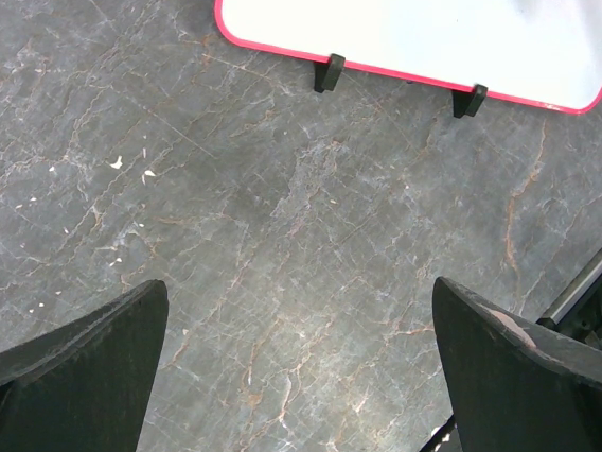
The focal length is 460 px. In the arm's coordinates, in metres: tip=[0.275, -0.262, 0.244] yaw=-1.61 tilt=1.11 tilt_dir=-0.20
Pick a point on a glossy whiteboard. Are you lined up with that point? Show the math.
Glossy whiteboard: pixel (523, 34)
Spot straight below the gripper: (210, 311)
Gap right in the picture ≈ 0.278 m
Gap up in the picture ≈ 0.262 m
Picture right, in the arm's axes = (cos(yaw), sin(yaw)) = (cos(-1.61), sin(-1.61)) = (-0.039, -0.999)
Picture up, in the arm's axes = (-sin(yaw), cos(yaw)) = (0.999, -0.039)
Move = gap right × picture right + gap up × picture up = 0.278 × (-0.039, -0.999) + 0.262 × (0.999, -0.039) = (0.251, -0.288) m
New position = tip + move = (0.275, -0.262) + (0.251, -0.288) = (0.526, -0.550) m
Distance to move = √(0.251² + (-0.288)²) = 0.382 m
Lined up (within 0.02 m)? 0.382 ≥ 0.02, so no
